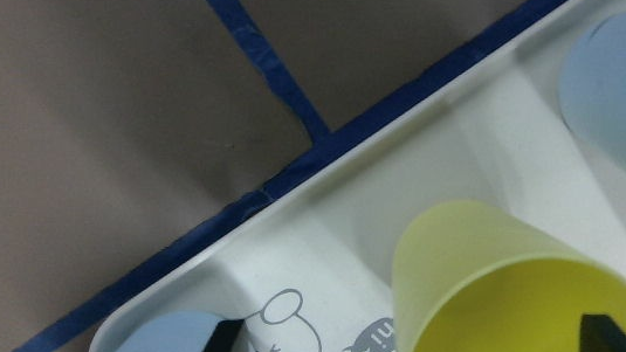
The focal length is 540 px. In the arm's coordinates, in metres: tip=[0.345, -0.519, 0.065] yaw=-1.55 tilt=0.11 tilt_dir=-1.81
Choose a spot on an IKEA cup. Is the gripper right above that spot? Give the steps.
IKEA cup: at (494, 296)
Going straight down, the gripper lands at: (410, 328)
Offset right in the image ≈ 0.046 m
Offset up in the image ≈ -0.020 m, after correcting for the viewing angle (in raw pixels, the point is above the landing spot)
Image right, in the arm's axes = (cos(yaw), sin(yaw)) = (cos(-1.55), sin(-1.55)) = (0.021, -1.000)
Image up, in the arm's axes = (-sin(yaw), cos(yaw)) = (1.000, 0.021)
Move = offset right · image right + offset up · image up = 0.046 · (0.021, -1.000) + (-0.020) · (1.000, 0.021) = (-0.019, -0.046) m
Goal = tip + move = (0.345, -0.519) + (-0.019, -0.046) = (0.326, -0.565) m
Distance to move = √((-0.019)² + (-0.046)²) = 0.050 m
Lined up (within 0.02 m)? 0.050 ≥ 0.02, so no
